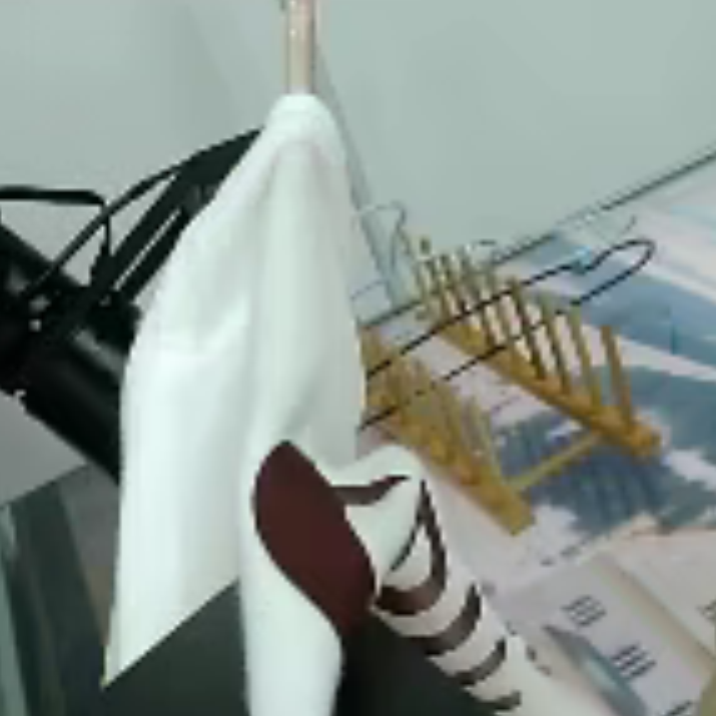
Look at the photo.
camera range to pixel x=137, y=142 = 108.7 cm
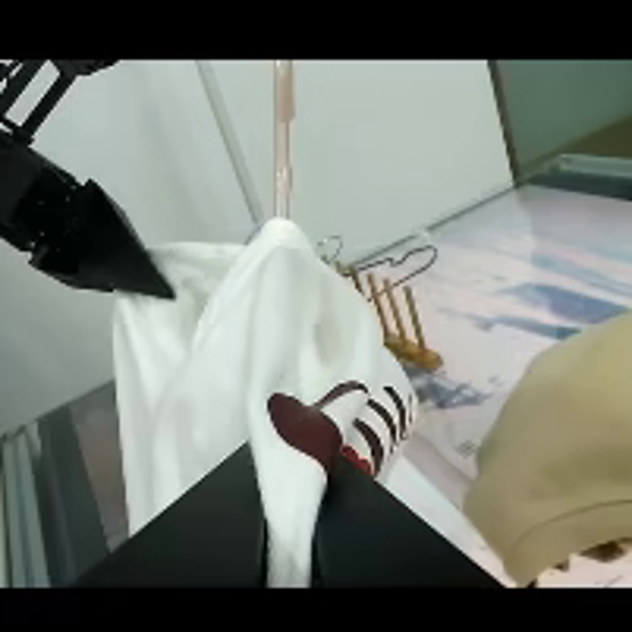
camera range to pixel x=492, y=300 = 100.5 cm
